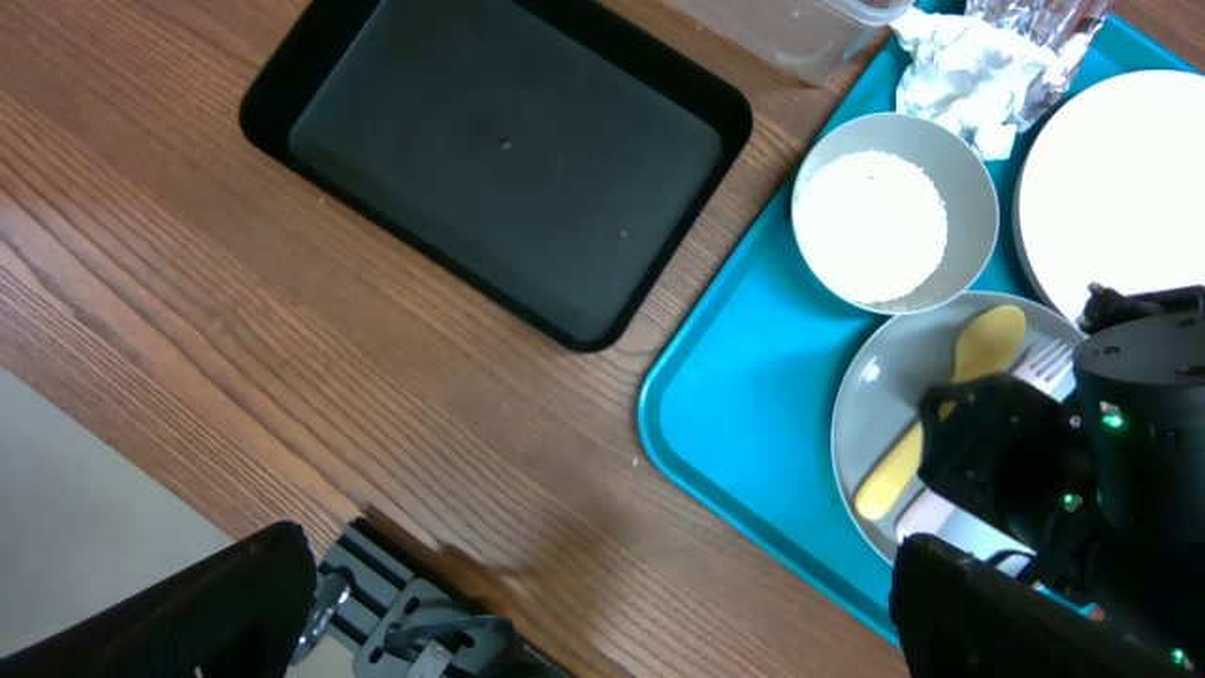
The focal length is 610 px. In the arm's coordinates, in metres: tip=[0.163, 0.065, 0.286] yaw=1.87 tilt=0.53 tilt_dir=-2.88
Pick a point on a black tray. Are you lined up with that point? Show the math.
Black tray: at (546, 185)
Spot straight below the gripper: (590, 428)
Gap right in the picture ≈ -0.031 m
Gap up in the picture ≈ 0.157 m
Picture right, in the arm's axes = (cos(yaw), sin(yaw)) = (cos(1.87), sin(1.87)) = (-0.295, 0.956)
Picture up, in the arm's axes = (-sin(yaw), cos(yaw)) = (-0.956, -0.295)
Move = gap right * picture right + gap up * picture up = -0.031 * (-0.295, 0.956) + 0.157 * (-0.956, -0.295) = (-0.141, -0.076) m
Goal = tip + move = (0.163, 0.065) + (-0.141, -0.076) = (0.022, -0.011) m
Length of the move = sqrt((-0.141)^2 + (-0.076)^2) = 0.160 m
Lined up (within 0.02 m)? 0.160 >= 0.02, so no
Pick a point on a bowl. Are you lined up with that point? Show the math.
Bowl: at (900, 134)
Spot straight below the gripper: (590, 428)
Gap right in the picture ≈ 0.185 m
Gap up in the picture ≈ 0.183 m
Picture right, in the arm's axes = (cos(yaw), sin(yaw)) = (cos(1.87), sin(1.87)) = (-0.295, 0.956)
Picture up, in the arm's axes = (-sin(yaw), cos(yaw)) = (-0.956, -0.295)
Move = gap right * picture right + gap up * picture up = 0.185 * (-0.295, 0.956) + 0.183 * (-0.956, -0.295) = (-0.230, 0.123) m
Goal = tip + move = (0.163, 0.065) + (-0.230, 0.123) = (-0.067, 0.188) m
Length of the move = sqrt((-0.230)^2 + 0.123^2) = 0.261 m
Lined up (within 0.02 m)? 0.261 >= 0.02, so no
